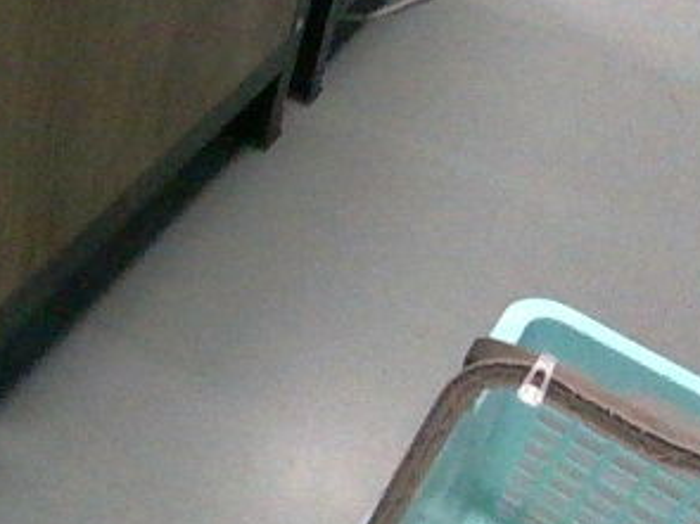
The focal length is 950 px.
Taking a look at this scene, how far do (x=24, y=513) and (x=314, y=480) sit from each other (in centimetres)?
22.6

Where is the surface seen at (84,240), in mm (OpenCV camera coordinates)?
(-199, -16, 693)

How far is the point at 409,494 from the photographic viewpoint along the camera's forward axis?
45.0cm

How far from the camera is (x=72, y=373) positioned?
78.7 centimetres

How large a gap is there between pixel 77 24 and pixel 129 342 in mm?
363

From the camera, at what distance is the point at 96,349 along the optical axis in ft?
2.675

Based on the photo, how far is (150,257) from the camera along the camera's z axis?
36.38 inches

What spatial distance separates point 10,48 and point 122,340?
399 mm

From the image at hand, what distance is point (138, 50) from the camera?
0.641m

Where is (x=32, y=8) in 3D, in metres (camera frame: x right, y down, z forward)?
(-0.168, -0.134, 0.479)

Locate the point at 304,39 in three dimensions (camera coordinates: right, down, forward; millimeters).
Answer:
(-57, -278, 1170)

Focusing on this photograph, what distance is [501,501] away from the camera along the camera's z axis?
73.1 centimetres

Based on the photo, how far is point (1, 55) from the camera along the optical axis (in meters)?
0.470

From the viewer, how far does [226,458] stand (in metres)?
0.764

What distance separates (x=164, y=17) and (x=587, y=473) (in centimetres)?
43.3

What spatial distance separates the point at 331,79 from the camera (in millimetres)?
1298

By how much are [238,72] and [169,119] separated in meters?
0.154

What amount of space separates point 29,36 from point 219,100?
15.40 inches
